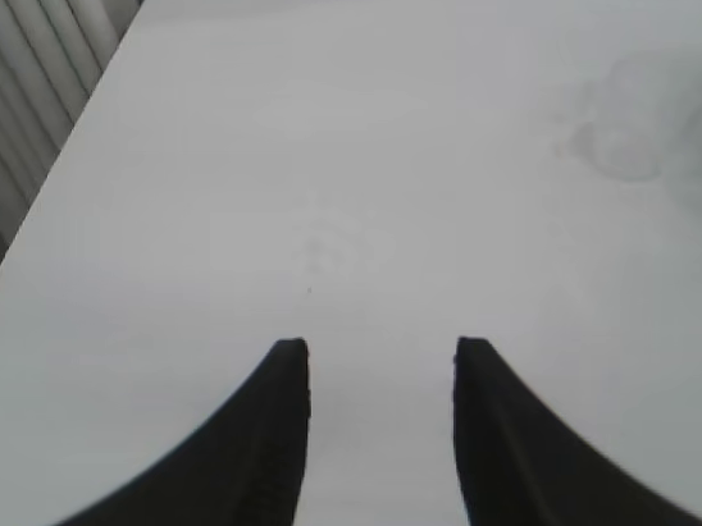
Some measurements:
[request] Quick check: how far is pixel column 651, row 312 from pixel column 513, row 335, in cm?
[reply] 9.5
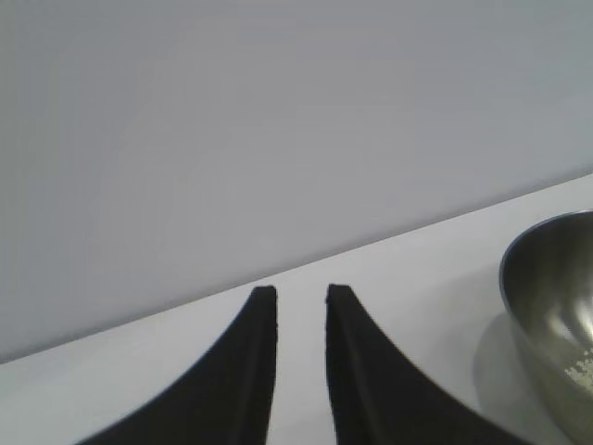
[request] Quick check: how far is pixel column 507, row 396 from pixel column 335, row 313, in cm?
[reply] 30.6
